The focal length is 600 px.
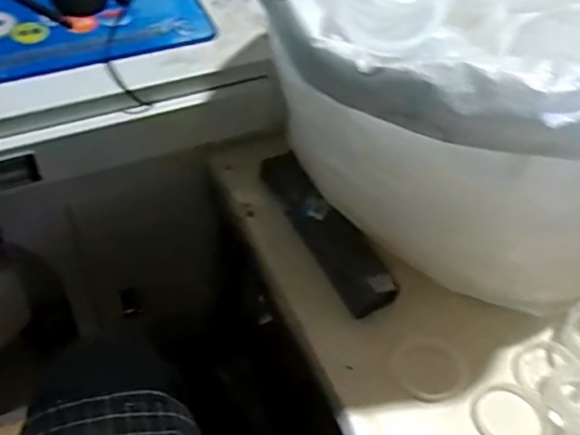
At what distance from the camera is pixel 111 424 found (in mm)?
455

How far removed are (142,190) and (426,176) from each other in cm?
38.7

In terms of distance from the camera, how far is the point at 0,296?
0.759 m

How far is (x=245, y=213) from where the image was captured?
25.91 inches

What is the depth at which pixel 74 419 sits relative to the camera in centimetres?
45.6

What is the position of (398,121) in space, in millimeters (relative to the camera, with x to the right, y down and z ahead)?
(64, -57, 359)

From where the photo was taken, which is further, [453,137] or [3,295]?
[3,295]

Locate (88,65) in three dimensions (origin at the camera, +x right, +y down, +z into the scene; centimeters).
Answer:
(-20.5, -15.6, 60.4)

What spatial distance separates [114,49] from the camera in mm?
624

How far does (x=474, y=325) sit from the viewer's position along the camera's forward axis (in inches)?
23.99

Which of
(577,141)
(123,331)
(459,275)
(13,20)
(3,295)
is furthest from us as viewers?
(123,331)

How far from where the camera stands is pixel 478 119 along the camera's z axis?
1.079 ft

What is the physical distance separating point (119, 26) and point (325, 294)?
363 mm

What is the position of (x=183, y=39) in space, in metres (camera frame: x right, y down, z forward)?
(-0.116, -0.194, 0.652)

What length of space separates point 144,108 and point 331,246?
0.789 feet

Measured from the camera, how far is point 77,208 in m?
0.672

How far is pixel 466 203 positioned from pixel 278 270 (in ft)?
0.814

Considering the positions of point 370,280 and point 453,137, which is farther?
point 370,280

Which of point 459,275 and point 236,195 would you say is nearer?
point 459,275

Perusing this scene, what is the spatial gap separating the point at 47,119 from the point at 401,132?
0.361 metres

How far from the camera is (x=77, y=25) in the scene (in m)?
0.633

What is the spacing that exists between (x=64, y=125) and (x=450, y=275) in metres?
0.397

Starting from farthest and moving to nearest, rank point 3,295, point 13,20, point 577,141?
point 3,295, point 13,20, point 577,141
